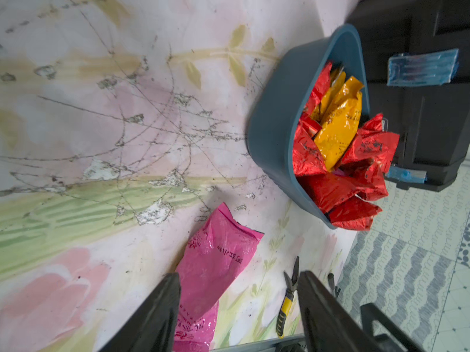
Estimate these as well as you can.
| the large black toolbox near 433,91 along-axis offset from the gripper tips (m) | 0.246 |
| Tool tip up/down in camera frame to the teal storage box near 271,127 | up |
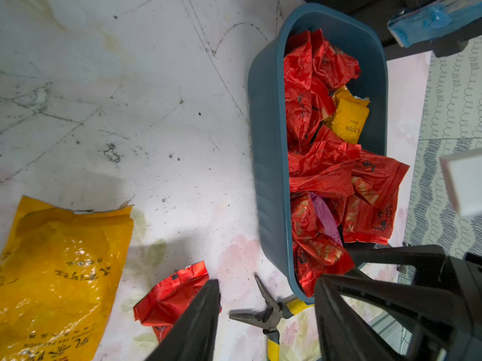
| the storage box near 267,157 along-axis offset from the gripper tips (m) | 0.102 |
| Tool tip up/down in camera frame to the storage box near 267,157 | up |
